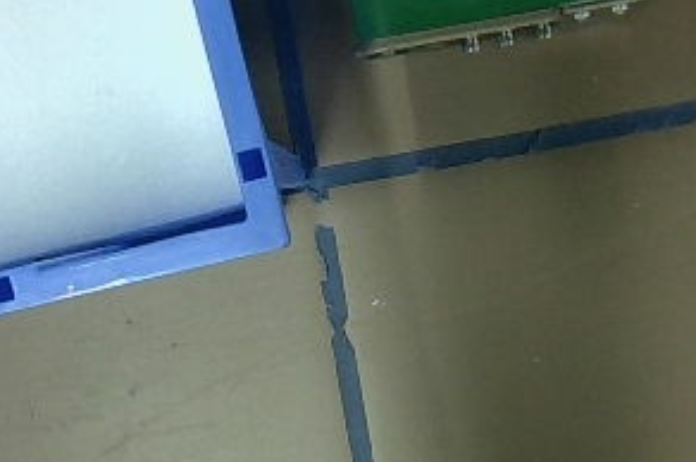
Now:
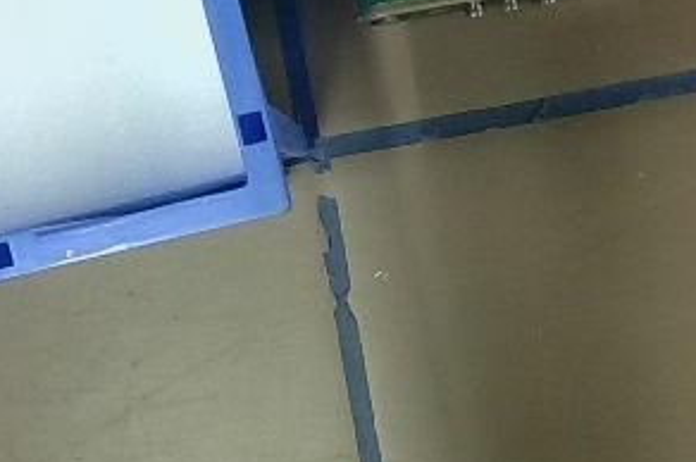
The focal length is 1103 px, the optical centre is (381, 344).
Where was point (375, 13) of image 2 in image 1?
[373, 48]
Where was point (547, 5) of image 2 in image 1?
[542, 40]
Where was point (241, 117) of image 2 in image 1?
[241, 154]
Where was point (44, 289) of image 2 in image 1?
[44, 320]
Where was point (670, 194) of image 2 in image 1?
[665, 224]
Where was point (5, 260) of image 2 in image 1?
[7, 294]
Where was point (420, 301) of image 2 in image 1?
[417, 330]
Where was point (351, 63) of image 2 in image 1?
[349, 95]
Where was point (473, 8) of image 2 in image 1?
[470, 43]
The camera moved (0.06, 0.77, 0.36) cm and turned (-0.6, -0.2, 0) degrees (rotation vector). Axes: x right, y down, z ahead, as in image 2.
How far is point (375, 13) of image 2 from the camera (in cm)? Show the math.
Same point in image 1: (373, 48)
Lens distortion: small
Corrected for the turn = (373, 48) rotated by (0.6, 0.2, 0) degrees = (377, 36)
Disparity in y = 36 - 13 = 23 px
Pixels from centre = 36 - 344 = -308 px
Depth = (focal length * move down - pixels from centre * move ahead) / disparity = (1103 * 0.77 - (-308) * 0.36) / 23 = (849.31 - (-110.88)) / 23 = 960.19 / 23 = 41.7 cm
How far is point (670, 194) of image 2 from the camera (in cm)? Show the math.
Same point in image 1: (665, 224)
Lens distortion: small
Corrected for the turn = (665, 224) rotated by (0.6, 0.2, 0) degrees = (669, 212)
Disparity in y = 212 - 194 = 18 px
Pixels from centre = 212 - 344 = -132 px
Depth = (focal length * move down - pixels from centre * move ahead) / disparity = (1103 * 0.77 - (-132) * 0.36) / 18 = (849.31 - (-47.52)) / 18 = 896.83 / 18 = 49.8 cm
